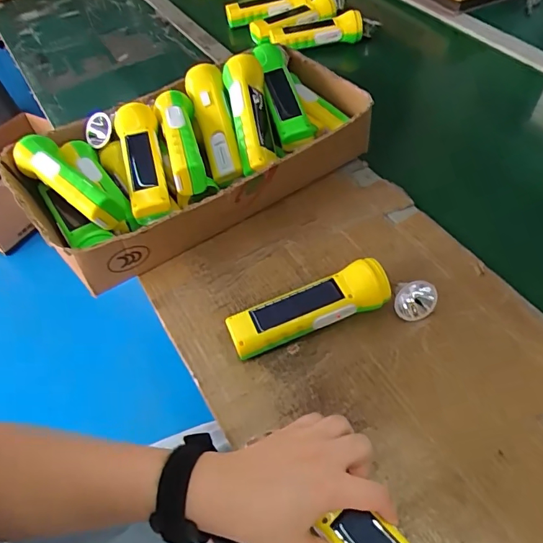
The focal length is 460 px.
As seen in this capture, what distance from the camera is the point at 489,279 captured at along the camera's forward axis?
0.51 m

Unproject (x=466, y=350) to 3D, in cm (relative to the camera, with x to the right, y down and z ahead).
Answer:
(19.3, 7.9, 45.5)

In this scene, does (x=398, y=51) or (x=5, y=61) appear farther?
(x=5, y=61)

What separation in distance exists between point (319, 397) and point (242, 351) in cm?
8.4

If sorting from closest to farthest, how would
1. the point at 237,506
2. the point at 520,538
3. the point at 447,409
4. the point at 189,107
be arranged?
1. the point at 237,506
2. the point at 520,538
3. the point at 447,409
4. the point at 189,107

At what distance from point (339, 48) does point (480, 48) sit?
0.948 feet

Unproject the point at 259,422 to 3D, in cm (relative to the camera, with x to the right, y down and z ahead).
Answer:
(-1.1, 13.7, 41.4)

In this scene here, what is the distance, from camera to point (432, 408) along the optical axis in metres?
0.42

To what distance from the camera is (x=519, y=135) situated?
0.97m

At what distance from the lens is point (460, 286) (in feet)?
1.65

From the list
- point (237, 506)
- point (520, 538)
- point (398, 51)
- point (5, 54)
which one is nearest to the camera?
point (237, 506)

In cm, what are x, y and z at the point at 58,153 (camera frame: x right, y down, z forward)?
(-25.2, -14.0, 53.8)

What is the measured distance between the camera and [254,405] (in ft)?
1.39

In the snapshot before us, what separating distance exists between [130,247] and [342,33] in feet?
1.95

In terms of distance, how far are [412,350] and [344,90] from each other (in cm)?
37.0

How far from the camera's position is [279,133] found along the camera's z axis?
0.56 m

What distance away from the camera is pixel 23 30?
897mm

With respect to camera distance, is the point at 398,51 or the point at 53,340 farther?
the point at 53,340

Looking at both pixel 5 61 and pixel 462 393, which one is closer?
pixel 462 393

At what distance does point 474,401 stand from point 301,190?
0.32 metres

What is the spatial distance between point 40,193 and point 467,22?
2.784 feet

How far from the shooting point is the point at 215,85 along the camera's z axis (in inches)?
22.90

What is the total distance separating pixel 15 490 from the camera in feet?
1.05
